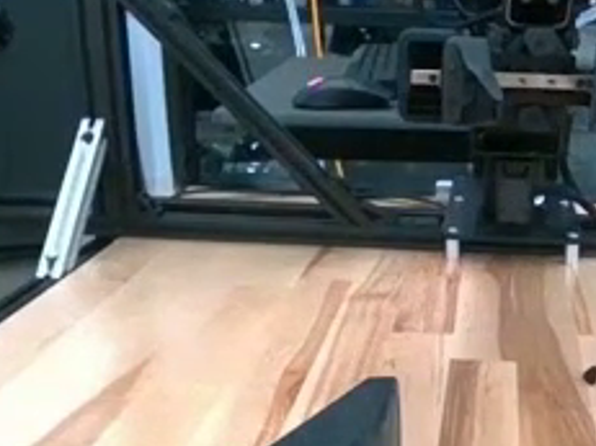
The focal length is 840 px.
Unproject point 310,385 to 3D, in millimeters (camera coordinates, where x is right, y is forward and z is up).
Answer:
(9, 519, -99)

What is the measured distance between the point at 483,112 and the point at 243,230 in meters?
0.303

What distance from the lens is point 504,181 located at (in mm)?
737

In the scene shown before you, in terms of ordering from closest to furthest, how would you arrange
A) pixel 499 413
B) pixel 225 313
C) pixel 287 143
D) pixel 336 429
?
1. pixel 336 429
2. pixel 499 413
3. pixel 225 313
4. pixel 287 143

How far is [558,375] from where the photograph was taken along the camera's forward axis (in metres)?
0.514

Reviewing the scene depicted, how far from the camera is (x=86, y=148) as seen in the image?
0.776 meters

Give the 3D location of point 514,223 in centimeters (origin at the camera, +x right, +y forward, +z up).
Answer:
(19.6, 74.2, 0.0)

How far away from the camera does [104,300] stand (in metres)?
0.669

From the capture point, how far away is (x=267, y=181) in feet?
2.777

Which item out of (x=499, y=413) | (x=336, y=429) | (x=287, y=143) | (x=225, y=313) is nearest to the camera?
(x=336, y=429)

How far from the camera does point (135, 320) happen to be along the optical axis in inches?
24.75

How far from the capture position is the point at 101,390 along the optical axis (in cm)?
52.7

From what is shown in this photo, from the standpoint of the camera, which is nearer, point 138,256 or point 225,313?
point 225,313

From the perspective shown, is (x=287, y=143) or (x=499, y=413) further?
(x=287, y=143)

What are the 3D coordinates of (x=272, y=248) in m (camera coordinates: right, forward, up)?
(-0.019, 0.773, -0.024)

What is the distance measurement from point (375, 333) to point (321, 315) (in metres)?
0.051

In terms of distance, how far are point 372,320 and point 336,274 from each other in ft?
0.322

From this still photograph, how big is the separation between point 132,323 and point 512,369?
0.268 metres

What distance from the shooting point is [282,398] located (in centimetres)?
50.6

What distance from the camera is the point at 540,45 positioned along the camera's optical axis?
0.549 m

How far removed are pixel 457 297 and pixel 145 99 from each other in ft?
1.136

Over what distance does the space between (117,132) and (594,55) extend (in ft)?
1.410
